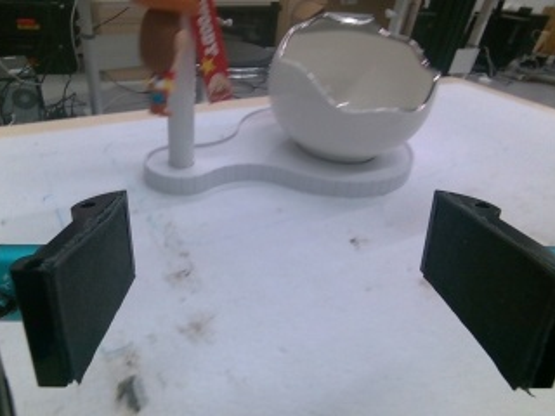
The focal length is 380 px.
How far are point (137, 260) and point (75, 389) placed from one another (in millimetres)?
80

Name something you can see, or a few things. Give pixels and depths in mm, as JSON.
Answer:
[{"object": "white eggshell-shaped bowl", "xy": [349, 92], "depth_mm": 377}]

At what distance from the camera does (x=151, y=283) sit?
8.01 inches

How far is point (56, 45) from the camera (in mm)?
2227

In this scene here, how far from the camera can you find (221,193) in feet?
0.951

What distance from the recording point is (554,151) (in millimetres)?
481

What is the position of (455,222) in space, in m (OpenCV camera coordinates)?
(0.043, 0.004, 0.095)

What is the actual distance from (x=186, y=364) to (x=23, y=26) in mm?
2707

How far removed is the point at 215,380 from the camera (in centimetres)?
16.4

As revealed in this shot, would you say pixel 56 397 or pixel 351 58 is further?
pixel 351 58

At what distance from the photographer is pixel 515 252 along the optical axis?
7.6cm

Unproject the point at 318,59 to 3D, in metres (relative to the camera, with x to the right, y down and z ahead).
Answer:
(0.037, -0.136, 0.347)

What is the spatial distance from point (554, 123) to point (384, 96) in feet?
1.240

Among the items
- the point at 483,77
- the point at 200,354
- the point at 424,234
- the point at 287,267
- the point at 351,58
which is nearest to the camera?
the point at 200,354

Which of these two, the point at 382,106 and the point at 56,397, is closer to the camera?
the point at 56,397

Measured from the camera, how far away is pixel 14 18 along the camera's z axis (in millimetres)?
2071

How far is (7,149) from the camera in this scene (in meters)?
0.301

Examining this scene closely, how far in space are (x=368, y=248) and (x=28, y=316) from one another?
0.734ft
